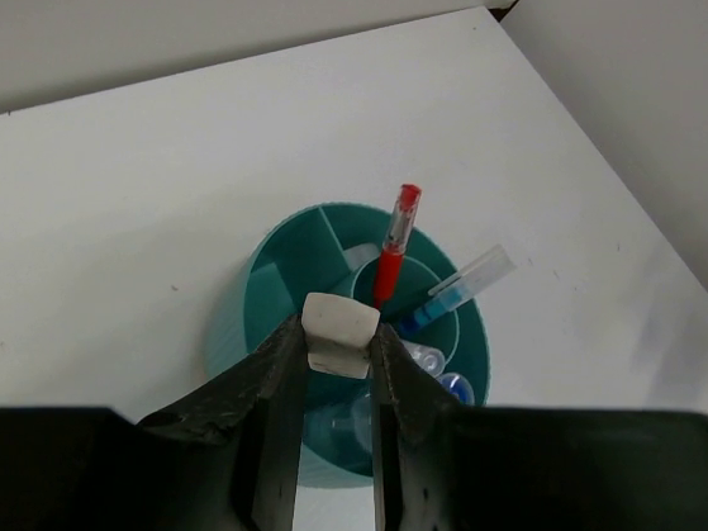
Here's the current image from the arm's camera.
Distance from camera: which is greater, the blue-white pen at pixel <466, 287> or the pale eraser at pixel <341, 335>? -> the blue-white pen
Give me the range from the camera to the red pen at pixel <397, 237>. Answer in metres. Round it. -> 0.23 metres
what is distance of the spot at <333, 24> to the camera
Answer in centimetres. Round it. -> 48 centimetres
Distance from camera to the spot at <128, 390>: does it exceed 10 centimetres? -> yep
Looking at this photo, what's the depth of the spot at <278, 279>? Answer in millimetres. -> 325 millimetres
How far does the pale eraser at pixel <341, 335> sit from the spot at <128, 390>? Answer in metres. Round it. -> 0.18 metres
